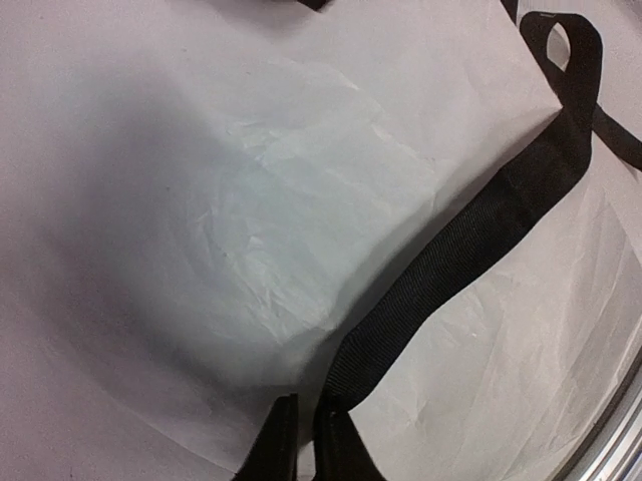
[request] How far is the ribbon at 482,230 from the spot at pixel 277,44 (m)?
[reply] About 0.080 meters.
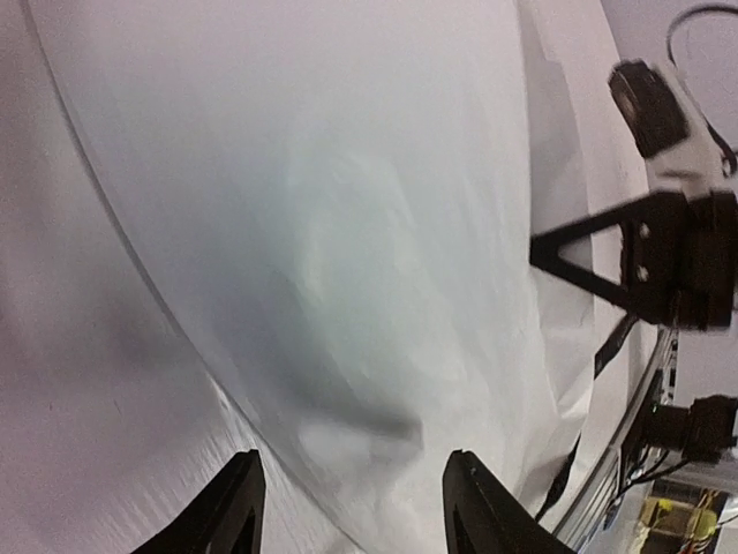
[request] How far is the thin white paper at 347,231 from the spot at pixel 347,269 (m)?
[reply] About 0.014 meters.
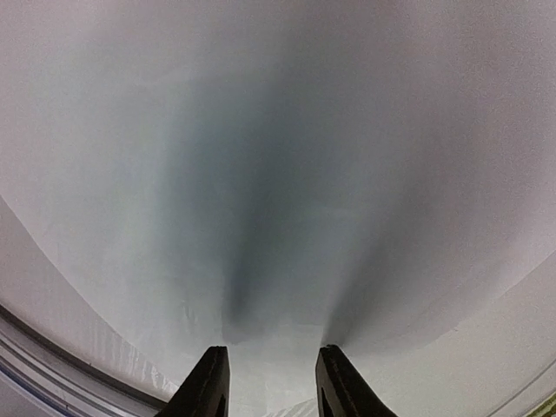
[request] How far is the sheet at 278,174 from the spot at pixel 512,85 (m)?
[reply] About 0.082 meters.
